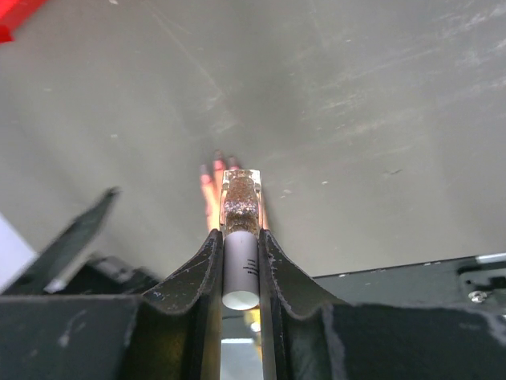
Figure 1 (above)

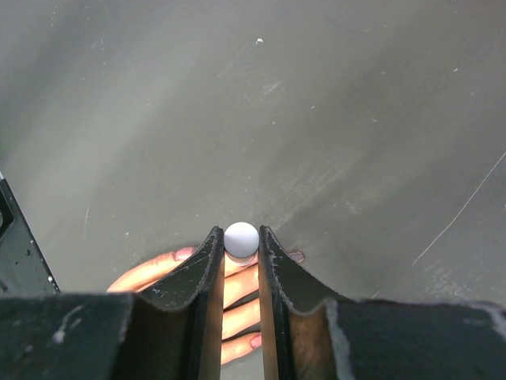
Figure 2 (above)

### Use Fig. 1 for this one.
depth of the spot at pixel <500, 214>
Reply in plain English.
Roughly 30.7 cm from the viewpoint.

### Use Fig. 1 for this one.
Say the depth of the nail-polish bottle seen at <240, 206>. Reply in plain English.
Around 14.7 cm.

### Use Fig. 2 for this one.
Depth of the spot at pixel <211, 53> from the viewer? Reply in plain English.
It's about 23.5 cm away.

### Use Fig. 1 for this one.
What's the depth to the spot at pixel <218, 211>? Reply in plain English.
Close to 39.1 cm.

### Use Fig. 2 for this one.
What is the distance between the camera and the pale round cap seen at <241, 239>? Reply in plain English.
I'd say 13.3 cm.

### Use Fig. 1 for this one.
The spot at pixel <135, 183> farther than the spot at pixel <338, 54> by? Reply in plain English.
Estimated 17.0 cm.

